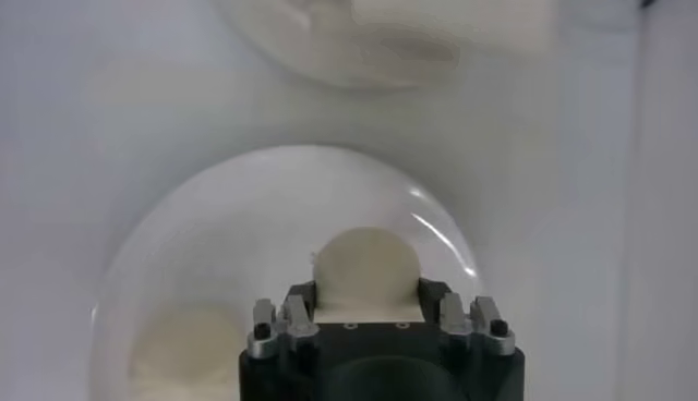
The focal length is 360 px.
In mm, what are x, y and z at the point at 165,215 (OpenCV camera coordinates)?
(-139, 8, 266)

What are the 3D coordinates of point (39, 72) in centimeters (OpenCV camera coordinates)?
(-23.0, -9.7, 26.4)

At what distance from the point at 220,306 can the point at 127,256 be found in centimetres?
7.8

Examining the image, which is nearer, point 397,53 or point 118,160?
point 118,160

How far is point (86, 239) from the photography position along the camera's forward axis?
27.0cm

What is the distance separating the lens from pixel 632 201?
0.39m

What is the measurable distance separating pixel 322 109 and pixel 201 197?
0.12 meters

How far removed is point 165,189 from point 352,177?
0.15 metres

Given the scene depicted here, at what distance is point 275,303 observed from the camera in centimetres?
29.7

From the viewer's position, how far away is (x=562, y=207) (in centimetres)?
37.0

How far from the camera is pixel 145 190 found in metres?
0.28

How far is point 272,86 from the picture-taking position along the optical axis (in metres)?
0.30

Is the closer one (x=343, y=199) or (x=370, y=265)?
(x=370, y=265)

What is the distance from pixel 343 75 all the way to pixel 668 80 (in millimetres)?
349

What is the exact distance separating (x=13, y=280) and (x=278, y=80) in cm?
24.7

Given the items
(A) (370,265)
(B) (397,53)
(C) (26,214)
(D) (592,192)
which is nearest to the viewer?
(A) (370,265)

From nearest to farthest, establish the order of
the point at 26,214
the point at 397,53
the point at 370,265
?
1. the point at 370,265
2. the point at 26,214
3. the point at 397,53

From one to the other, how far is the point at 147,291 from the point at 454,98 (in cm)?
30.9

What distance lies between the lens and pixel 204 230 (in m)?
0.28

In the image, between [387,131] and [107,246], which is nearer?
[107,246]

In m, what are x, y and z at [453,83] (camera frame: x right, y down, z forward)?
(0.095, -0.115, 0.342)

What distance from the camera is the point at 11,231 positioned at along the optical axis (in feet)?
0.85

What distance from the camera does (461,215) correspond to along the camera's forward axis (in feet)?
1.12
